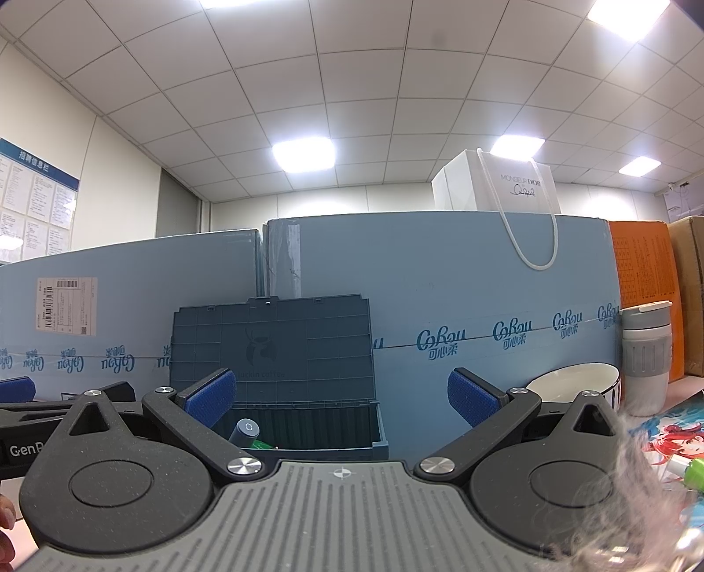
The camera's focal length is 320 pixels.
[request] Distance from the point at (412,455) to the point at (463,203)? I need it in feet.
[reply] 1.0 feet.
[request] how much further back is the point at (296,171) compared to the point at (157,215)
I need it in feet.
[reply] 1.9 feet.
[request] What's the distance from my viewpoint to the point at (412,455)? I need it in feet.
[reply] 1.0 feet.
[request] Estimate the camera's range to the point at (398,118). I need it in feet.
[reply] 8.7 feet.
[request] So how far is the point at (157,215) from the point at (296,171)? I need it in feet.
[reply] 5.4 feet.
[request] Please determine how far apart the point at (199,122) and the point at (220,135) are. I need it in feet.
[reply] 0.9 feet.
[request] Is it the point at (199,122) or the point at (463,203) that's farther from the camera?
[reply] The point at (199,122).
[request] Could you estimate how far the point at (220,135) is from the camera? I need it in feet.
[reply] 8.7 feet.
